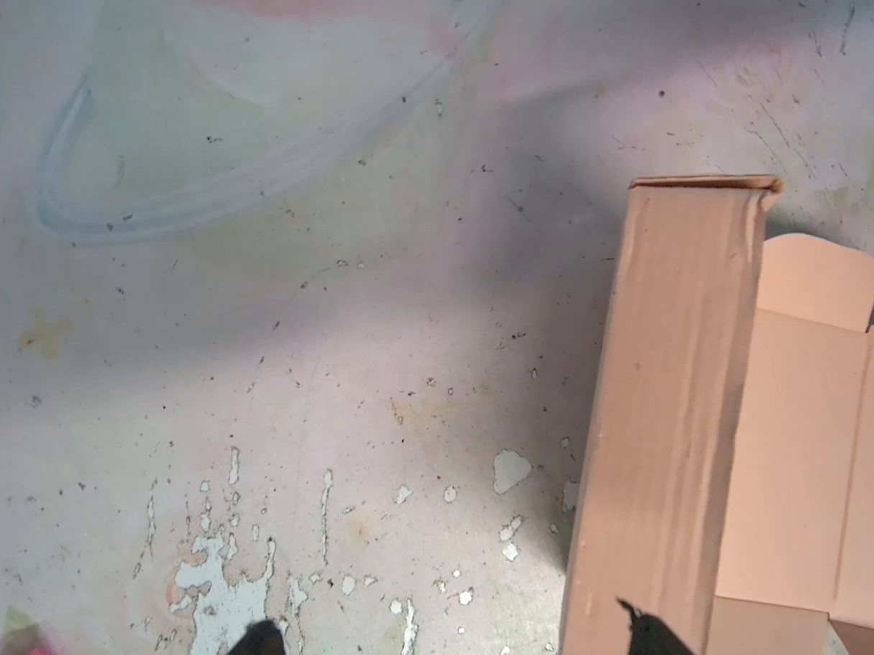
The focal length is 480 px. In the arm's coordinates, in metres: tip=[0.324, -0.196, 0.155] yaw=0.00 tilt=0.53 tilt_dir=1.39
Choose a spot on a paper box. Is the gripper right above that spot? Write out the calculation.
Paper box: pixel (661, 411)
Going straight down, the gripper lands at: (427, 476)
Error right in the picture ≈ 0.069 m
Error up in the picture ≈ 0.035 m
Picture right, in the arm's axes = (cos(yaw), sin(yaw)) = (cos(0.00), sin(0.00)) = (1.000, 0.000)
Picture up, in the arm's axes = (-sin(yaw), cos(yaw)) = (0.000, 1.000)
Move = error right × picture right + error up × picture up = 0.069 × (1.000, 0.000) + 0.035 × (0.000, 1.000) = (0.069, 0.035) m
Goal = tip + move = (0.324, -0.196) + (0.069, 0.035) = (0.393, -0.161) m
Length of the move = √(0.069² + 0.035²) = 0.077 m
Lined up (within 0.02 m)? 0.077 ≥ 0.02, so no
